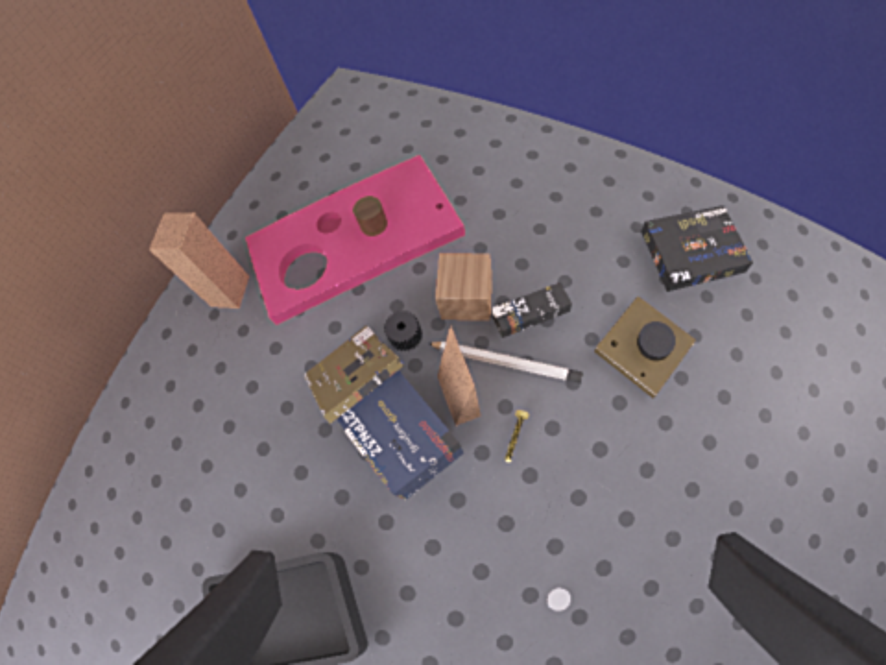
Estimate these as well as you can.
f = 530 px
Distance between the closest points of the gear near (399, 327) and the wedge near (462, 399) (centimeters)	3.4
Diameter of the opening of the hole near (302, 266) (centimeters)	5.4
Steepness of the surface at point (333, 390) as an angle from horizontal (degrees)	39
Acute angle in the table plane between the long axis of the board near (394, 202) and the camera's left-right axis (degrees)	25
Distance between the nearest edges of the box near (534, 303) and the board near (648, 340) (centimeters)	4.1
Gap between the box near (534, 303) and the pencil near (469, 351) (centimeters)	1.7
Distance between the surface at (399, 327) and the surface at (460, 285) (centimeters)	7.1
